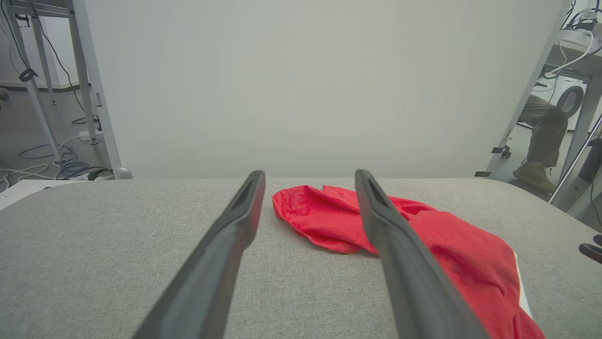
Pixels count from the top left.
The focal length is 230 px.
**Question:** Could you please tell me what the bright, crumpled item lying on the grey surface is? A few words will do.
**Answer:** A piece of red fabric

**Question:** camera to the garment @ (329, 221) longer than camera to pixel (115, 303)? True or false?
**Answer:** True

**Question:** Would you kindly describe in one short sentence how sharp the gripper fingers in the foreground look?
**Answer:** The gripper fingers in the foreground look blurry and out of focus.

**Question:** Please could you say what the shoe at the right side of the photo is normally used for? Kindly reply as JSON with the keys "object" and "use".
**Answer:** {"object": "shoe", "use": "worn on the foot to protect it while walking"}

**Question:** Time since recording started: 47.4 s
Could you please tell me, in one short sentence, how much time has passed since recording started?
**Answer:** 47.4 seconds have passed since recording started.

